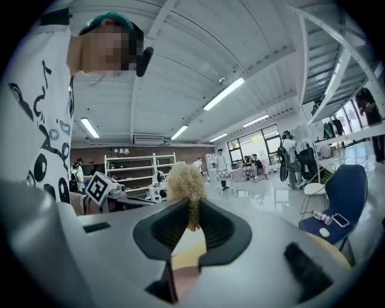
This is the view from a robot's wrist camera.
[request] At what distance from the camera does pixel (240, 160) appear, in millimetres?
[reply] 5342 millimetres.
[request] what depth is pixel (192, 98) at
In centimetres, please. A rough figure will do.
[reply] 236 centimetres.
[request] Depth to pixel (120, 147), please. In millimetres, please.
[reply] 3839 millimetres.
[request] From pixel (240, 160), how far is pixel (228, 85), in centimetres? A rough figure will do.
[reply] 473 centimetres.
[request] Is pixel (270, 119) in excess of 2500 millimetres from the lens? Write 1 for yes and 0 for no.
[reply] 1
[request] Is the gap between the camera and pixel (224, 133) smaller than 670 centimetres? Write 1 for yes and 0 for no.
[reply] 1
